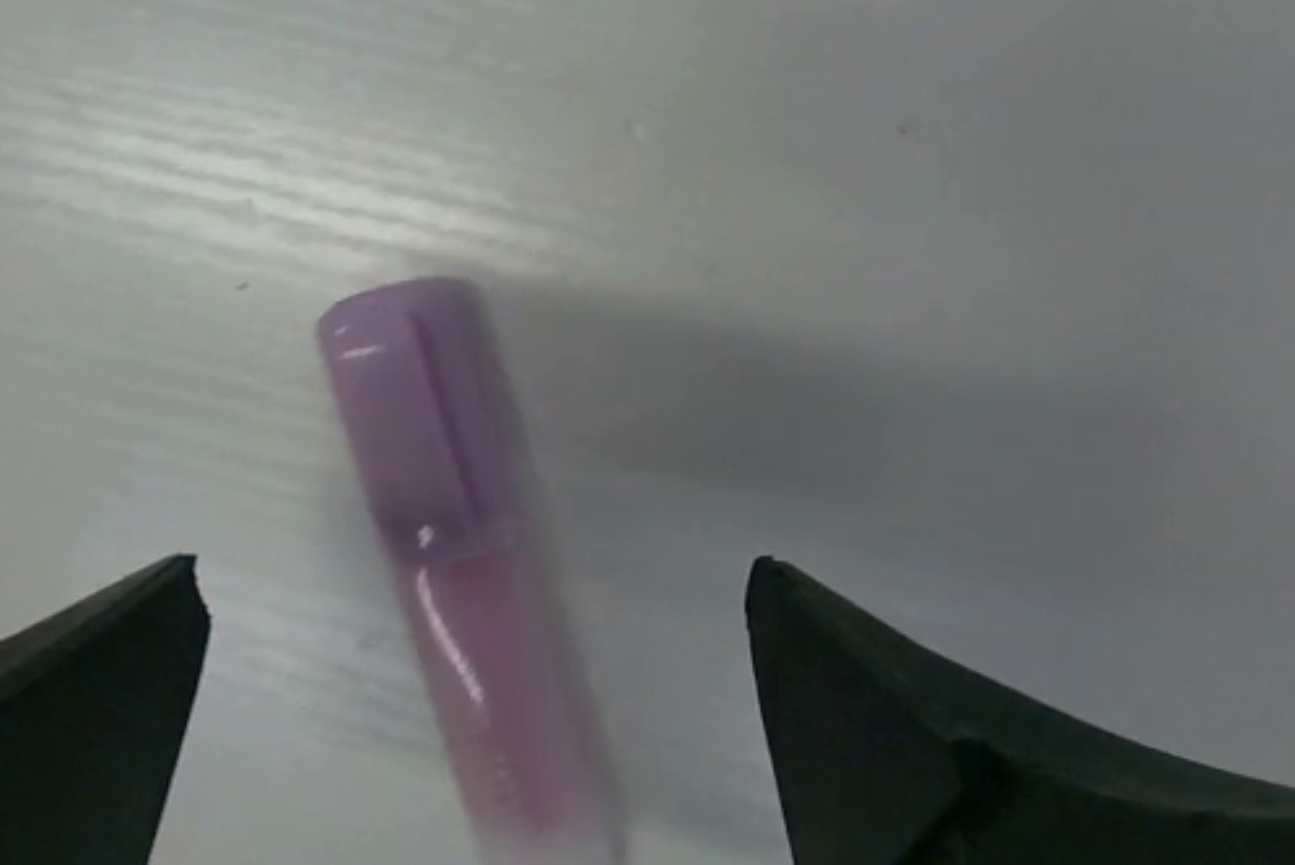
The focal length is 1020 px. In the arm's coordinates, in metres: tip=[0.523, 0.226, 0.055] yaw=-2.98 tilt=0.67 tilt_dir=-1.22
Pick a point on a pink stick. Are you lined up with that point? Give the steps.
Pink stick: pixel (471, 601)
Where the gripper would land if it went straight down: (497, 539)
Error right in the picture ≈ -0.004 m
Error up in the picture ≈ -0.012 m
Picture right, in the arm's axes = (cos(yaw), sin(yaw)) = (cos(-2.98), sin(-2.98)) = (-0.987, -0.161)
Picture up, in the arm's axes = (-sin(yaw), cos(yaw)) = (0.161, -0.987)
Move = error right × picture right + error up × picture up = -0.004 × (-0.987, -0.161) + (-0.012) × (0.161, -0.987) = (0.002, 0.012) m
New position = tip + move = (0.523, 0.226) + (0.002, 0.012) = (0.525, 0.238) m
Distance to move = √(0.002² + 0.012²) = 0.012 m
Lined up (within 0.02 m)? 0.012 < 0.02, so yes
